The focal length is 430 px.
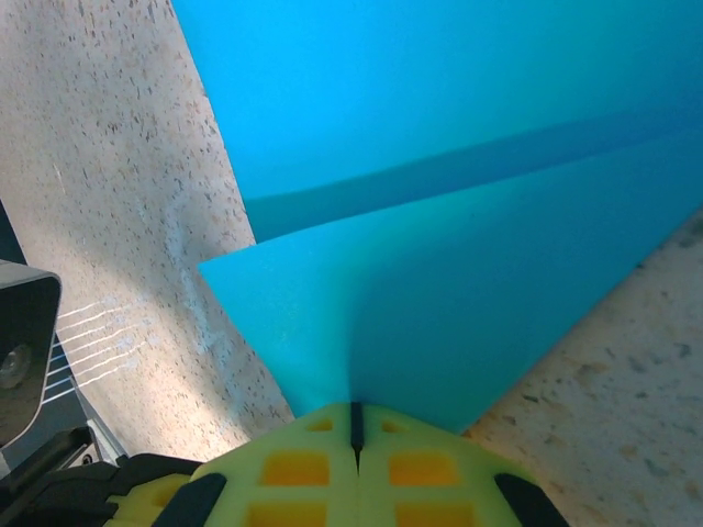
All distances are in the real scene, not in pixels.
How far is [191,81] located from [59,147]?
0.164 metres

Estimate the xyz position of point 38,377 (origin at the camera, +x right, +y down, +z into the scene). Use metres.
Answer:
(-0.083, 0.029, 0.112)

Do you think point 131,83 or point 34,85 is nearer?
point 131,83

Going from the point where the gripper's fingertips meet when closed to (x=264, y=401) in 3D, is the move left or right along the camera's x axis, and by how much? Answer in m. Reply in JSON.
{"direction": "left", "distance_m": 0.032}

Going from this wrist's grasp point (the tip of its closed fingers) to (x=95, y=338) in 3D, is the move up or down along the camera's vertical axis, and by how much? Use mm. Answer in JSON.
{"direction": "down", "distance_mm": 24}

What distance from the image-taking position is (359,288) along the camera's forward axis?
8.1 centimetres

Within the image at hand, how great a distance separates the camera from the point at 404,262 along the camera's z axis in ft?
0.238

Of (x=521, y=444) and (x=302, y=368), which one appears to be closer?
(x=521, y=444)

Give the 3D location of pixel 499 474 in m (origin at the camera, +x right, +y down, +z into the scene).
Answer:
(0.021, 0.030, 0.062)

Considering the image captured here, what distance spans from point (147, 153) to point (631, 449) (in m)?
0.154

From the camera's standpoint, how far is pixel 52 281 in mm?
108

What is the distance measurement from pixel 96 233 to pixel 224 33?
0.186 m

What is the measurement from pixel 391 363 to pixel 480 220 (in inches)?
1.35

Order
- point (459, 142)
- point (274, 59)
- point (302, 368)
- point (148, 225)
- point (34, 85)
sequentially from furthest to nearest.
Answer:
point (34, 85), point (148, 225), point (302, 368), point (274, 59), point (459, 142)

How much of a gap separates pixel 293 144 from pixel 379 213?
0.025 m

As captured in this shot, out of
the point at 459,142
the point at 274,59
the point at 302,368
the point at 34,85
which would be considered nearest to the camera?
the point at 459,142

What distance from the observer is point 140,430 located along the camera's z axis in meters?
0.348

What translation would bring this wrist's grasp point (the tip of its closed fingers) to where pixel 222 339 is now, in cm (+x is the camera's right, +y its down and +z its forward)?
(-4.8, -0.9, 6.1)

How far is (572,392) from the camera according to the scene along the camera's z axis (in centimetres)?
6.4

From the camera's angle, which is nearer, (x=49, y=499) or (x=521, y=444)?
(x=521, y=444)

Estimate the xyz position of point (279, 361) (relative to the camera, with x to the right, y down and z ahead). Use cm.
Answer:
(-1.9, 2.4, 10.8)

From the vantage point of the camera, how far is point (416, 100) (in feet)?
0.206

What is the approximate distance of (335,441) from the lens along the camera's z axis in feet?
0.236

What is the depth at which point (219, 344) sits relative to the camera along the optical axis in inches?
6.23

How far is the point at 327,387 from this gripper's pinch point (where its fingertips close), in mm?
11

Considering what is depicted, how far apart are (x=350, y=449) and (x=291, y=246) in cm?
4.2

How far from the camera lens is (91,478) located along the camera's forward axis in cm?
11.5
